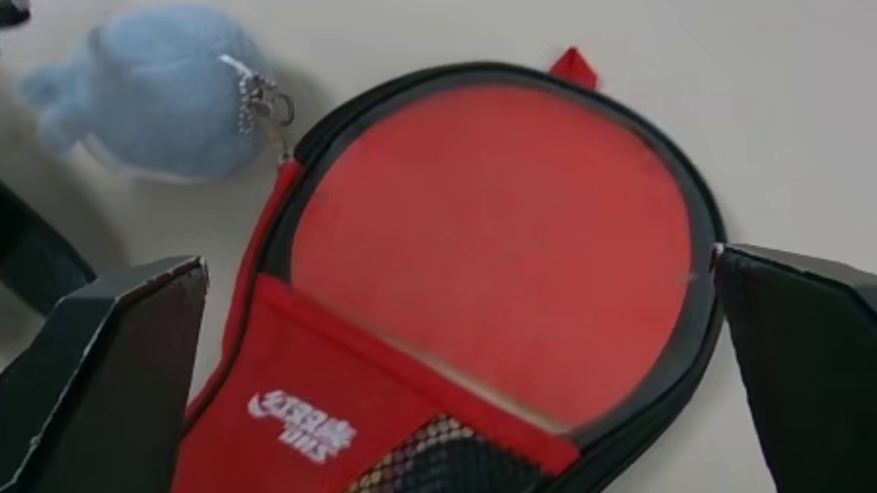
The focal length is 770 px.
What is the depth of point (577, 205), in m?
0.304
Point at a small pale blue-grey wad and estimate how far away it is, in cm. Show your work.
Pixel: (154, 90)
Endpoints: (85, 143), (260, 49)
Span in the image = √((260 - 85)² + (143 - 49)²) = 199 px
Physical span ≈ 7.8 cm
Depth = focal length × physical span / span in the image = 770 × 7.8 / 199 = 30.2 cm
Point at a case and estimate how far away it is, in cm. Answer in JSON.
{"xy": [439, 351], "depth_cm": 27.1}
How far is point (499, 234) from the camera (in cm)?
29.8
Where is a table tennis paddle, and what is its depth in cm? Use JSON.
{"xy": [492, 238], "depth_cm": 29.7}
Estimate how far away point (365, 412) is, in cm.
25.0
